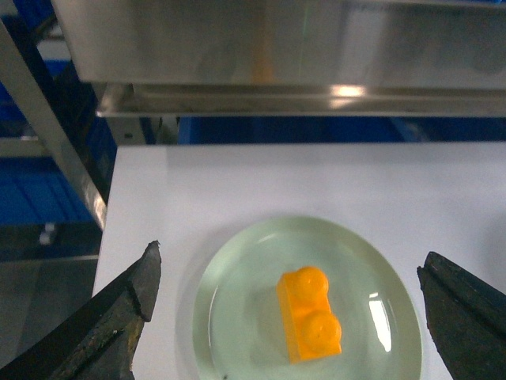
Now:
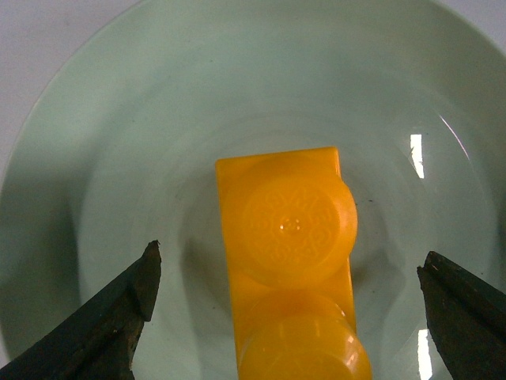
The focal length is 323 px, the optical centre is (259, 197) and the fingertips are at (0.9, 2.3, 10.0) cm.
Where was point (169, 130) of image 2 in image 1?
[254, 268]
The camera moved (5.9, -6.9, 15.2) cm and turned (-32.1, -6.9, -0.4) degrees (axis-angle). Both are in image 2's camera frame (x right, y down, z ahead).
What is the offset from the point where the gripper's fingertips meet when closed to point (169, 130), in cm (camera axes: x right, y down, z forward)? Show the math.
Same point in image 1: (254, 268)
Lens distortion: small
Corrected for the turn = (254, 268) rotated by (32.1, 6.9, 0.4) degrees = (295, 81)
Parallax in x = 295 − 169 = 126 px
Pixels from centre = 295 − 259 = 36 px
Depth = (focal length × move right − pixels from centre × move ahead) ÷ parallax = (323 × 5.9 − 36 × 15.2) ÷ 126 = (1905.7 − 547.2) ÷ 126 = 1358.5 ÷ 126 = 10.8 cm
Right of the camera = (x − centre x) × depth ÷ focal length = (169 − 259) × 10.8 ÷ 323 = -3.0 cm
Down from the camera = (y − centre y) × depth ÷ focal length = (130 − 197) × 10.8 ÷ 323 = -2.2 cm
Offset = (right, down, depth) − fingertips = (-3.0, -2.2, 10.8) − (0.9, 2.3, 10.0) = (-3.9, -4.5, 0.8) cm
Is that point where the fingertips would close? no
